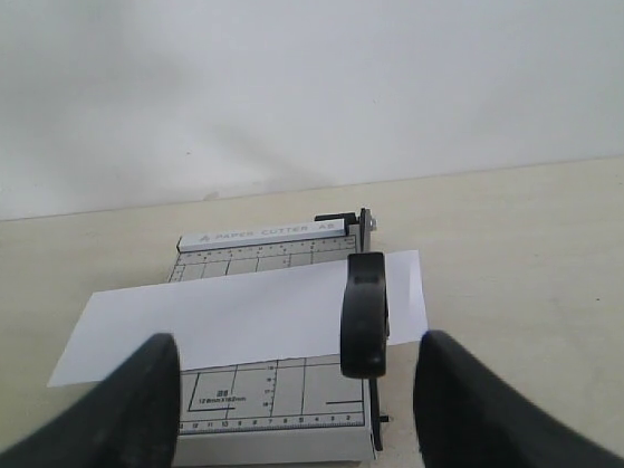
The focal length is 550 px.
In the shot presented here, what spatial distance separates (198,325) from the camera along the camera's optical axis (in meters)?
0.44

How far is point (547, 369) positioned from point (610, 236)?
0.17 m

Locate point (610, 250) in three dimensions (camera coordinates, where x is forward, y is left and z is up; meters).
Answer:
(0.490, -0.259, -0.014)

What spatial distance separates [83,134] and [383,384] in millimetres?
458

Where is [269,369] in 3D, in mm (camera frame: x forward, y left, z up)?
(392, 30, -96)

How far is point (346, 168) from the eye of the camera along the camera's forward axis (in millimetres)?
646

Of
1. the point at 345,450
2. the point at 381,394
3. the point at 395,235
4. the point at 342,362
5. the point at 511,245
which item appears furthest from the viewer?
the point at 395,235

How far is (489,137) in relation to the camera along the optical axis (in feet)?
2.00

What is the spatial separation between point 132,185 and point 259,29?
0.26m

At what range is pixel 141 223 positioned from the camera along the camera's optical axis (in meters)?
0.66

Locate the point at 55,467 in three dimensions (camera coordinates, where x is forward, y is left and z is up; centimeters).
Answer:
(7.0, 3.2, -2.9)

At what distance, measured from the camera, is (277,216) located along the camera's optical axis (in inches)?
24.61

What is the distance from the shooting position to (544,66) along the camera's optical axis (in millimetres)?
561

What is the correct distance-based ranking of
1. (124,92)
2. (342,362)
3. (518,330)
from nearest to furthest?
(342,362), (518,330), (124,92)

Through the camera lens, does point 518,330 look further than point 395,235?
No

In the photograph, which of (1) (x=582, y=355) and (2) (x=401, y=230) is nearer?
(1) (x=582, y=355)

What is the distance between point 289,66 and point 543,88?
263 mm

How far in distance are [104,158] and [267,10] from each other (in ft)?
0.89

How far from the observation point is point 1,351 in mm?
512

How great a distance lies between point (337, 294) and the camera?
0.45 metres

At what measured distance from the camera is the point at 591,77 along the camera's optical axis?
1.852 feet

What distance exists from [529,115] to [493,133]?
0.04 metres

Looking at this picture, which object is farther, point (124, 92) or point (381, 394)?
point (124, 92)
